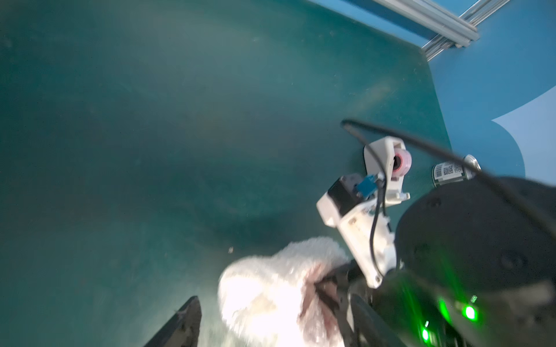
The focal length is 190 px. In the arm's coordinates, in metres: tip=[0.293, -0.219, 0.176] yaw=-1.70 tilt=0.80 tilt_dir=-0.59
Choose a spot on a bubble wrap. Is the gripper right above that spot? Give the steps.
Bubble wrap: pixel (273, 284)
Where the gripper would land: (220, 251)
Error right in the picture ≈ 0.037 m
Error up in the picture ≈ -0.023 m
Picture right, in the arm's axes = (cos(yaw), sin(yaw)) = (cos(-1.70), sin(-1.70)) = (-0.129, -0.992)
Picture up, in the arm's axes = (-sin(yaw), cos(yaw)) = (0.992, -0.129)
Move = error right * picture right + error up * picture up = 0.037 * (-0.129, -0.992) + (-0.023) * (0.992, -0.129) = (-0.028, -0.034) m
Goal = tip + move = (0.293, -0.219) + (-0.028, -0.034) = (0.265, -0.253) m
Length of the move = sqrt((-0.028)^2 + (-0.034)^2) = 0.044 m
Lined up (within 0.02 m)? 0.044 >= 0.02, so no
